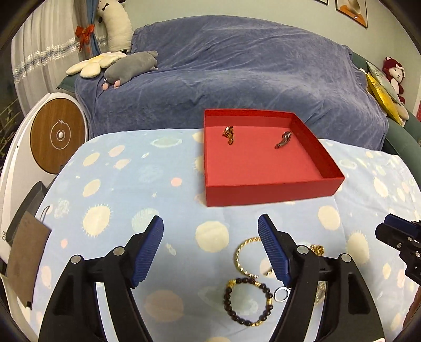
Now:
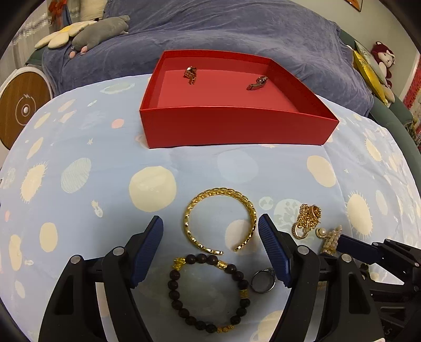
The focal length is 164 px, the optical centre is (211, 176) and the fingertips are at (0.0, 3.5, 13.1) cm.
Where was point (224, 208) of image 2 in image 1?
[259, 249]
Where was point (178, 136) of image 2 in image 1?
[229, 200]
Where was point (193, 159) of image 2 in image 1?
[240, 217]
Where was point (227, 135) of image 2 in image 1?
[263, 199]
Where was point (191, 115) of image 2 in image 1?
[241, 191]
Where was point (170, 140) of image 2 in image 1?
[223, 203]
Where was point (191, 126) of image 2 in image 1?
[240, 196]
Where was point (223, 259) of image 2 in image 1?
[258, 280]
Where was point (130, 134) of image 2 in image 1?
[189, 193]
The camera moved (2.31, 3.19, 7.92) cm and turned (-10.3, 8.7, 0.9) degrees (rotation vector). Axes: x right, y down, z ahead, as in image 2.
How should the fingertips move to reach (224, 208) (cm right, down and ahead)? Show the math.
Match in image 1: (259, 249)
Lens distortion: too large to triangulate
Depth ≈ 13.7 cm
Right of the camera = (x - centre x) · depth / focal length = (224 - 211) · 13.7 / 164 = 1.1 cm
Down from the camera = (y - centre y) · depth / focal length = (208 - 176) · 13.7 / 164 = 2.7 cm
Offset = (right, down, depth) - fingertips = (1.1, 2.7, 13.7) - (0.0, 3.5, 13.1) = (1.1, -0.8, 0.6) cm
Would closing now pinch that exact spot? maybe
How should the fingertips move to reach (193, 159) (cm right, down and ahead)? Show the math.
Match in image 1: (240, 217)
Lens distortion: small
Corrected for the turn = (240, 217) rotated by (10.3, -8.7, -0.9) degrees = (215, 186)
Parallax in y = 186 - 159 = 27 px
Pixels from centre = 186 - 176 = 10 px
Depth = (focal length · move down - pixels from centre · move ahead) / parallax = (164 · 3.19 - 10 · 7.92) / 27 = (523.16 - 79.2) / 27 = 443.96 / 27 = 16.4 cm
Right of the camera = (x - centre x) · depth / focal length = (193 - 211) · 16.4 / 164 = -1.8 cm
Down from the camera = (y - centre y) · depth / focal length = (159 - 176) · 16.4 / 164 = -1.7 cm
Offset = (right, down, depth) - fingertips = (-1.8, -1.7, 16.4) - (0.0, 3.5, 13.1) = (-1.8, -5.2, 3.3) cm
Would closing now pinch that exact spot? no
